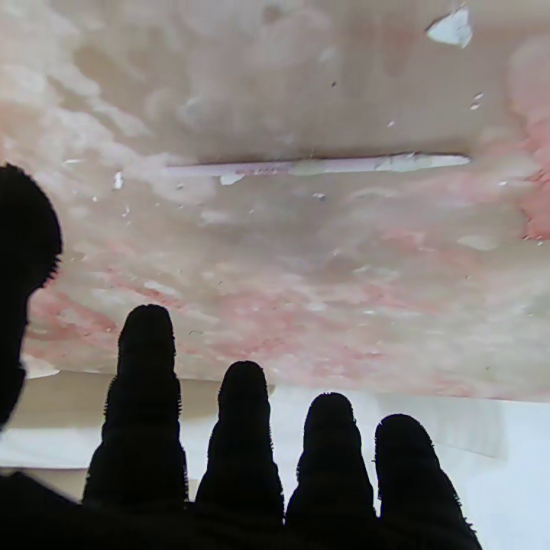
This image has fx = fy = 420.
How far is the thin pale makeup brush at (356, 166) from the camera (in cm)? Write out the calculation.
Physical size ≈ 14.2 cm
Edges: (179, 176), (470, 160)
Size in the image = sqrt((470 - 179)^2 + (176 - 160)^2) = 291 px
Distance = focal length * physical size / size in the image = 420 * 14.2 / 291 = 20.5 cm
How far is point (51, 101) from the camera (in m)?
0.201
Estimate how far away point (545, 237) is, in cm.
22.3
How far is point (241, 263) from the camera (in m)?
0.306
